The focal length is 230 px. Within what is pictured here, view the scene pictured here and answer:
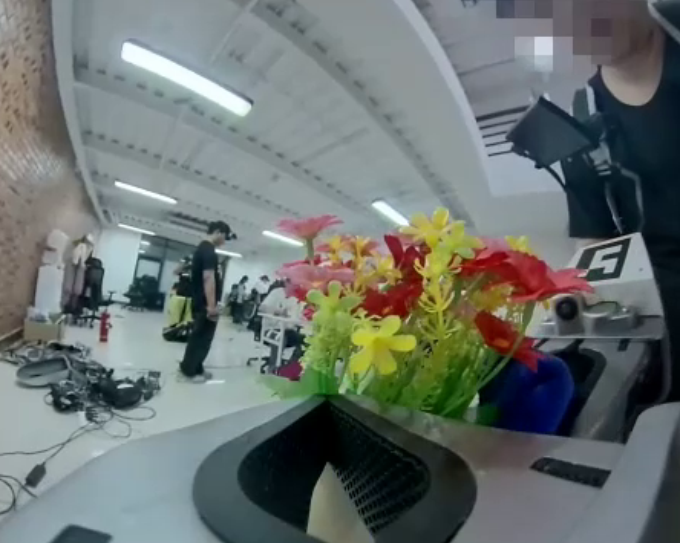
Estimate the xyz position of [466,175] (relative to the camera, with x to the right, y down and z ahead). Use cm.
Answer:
(141.8, -108.8, 236.0)

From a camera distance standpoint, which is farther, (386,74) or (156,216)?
(156,216)

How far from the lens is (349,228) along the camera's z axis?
5.163 m

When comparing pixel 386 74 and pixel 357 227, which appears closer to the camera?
pixel 386 74

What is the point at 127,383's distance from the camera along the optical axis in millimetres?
1268

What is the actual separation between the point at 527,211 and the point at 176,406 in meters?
4.495

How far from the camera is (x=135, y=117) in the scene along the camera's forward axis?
202.9cm

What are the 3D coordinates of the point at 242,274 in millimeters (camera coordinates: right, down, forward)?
(-2027, 53, 4603)

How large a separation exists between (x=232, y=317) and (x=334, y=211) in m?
2.988

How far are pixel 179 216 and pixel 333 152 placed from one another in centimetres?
364.2

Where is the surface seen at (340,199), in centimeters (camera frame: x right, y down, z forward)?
(2.1, -128.2, 404.5)

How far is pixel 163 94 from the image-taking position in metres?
1.816

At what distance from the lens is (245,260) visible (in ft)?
15.307

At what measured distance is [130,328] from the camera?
3000 millimetres

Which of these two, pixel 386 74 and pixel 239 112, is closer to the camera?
pixel 386 74

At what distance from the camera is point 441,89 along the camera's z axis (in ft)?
4.615

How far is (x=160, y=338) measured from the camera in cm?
294.3

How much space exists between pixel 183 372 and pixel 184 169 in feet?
10.686

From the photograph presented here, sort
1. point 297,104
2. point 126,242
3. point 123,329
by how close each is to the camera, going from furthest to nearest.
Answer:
point 126,242 > point 123,329 > point 297,104

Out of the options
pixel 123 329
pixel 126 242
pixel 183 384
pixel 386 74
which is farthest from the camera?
pixel 126 242

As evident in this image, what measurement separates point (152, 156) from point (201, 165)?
0.838m

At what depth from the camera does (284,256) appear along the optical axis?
4650 mm

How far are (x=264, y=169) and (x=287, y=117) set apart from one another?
1.197 meters
